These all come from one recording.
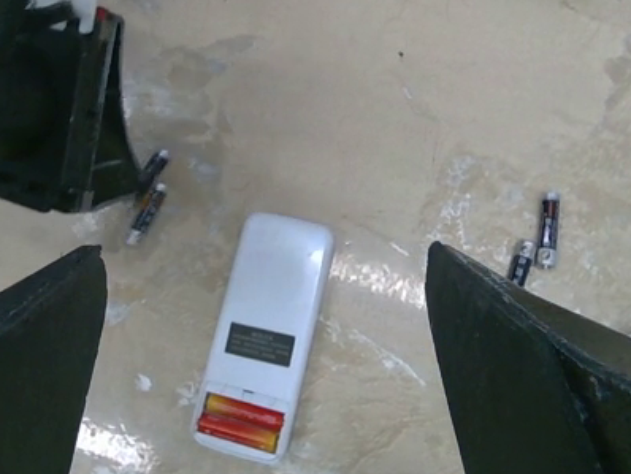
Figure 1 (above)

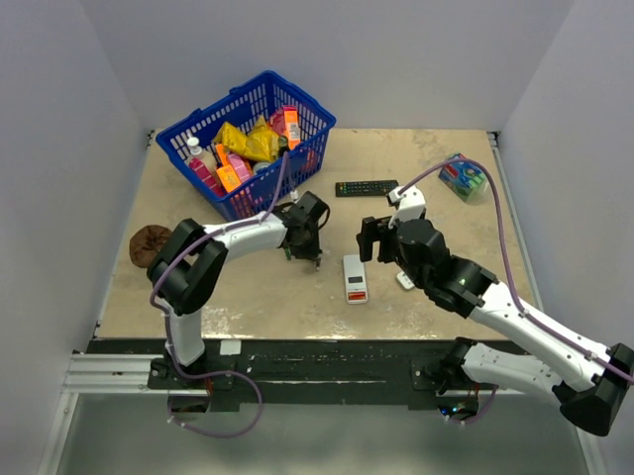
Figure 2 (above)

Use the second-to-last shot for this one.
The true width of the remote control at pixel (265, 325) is 5.2 cm.
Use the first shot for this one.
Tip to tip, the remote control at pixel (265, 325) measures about 13.3 cm.
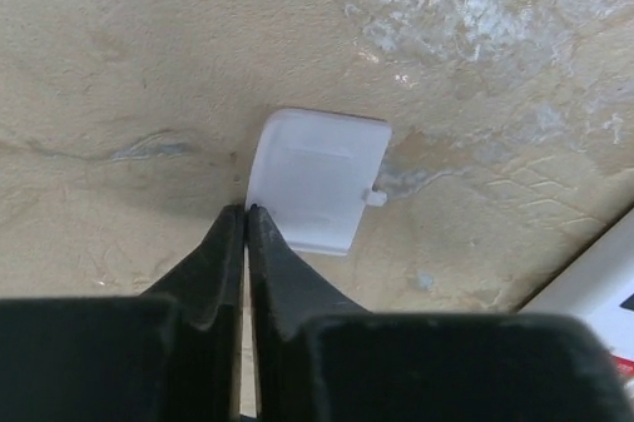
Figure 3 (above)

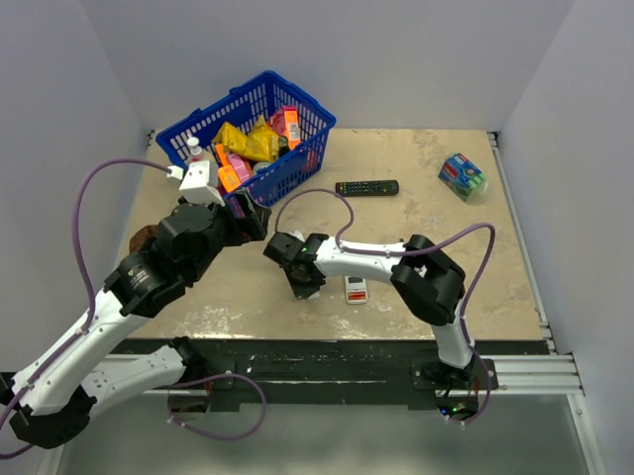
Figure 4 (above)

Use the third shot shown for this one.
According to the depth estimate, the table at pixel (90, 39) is 12.1 cm from the camera.
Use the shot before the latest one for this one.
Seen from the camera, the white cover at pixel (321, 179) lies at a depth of 14.2 cm.
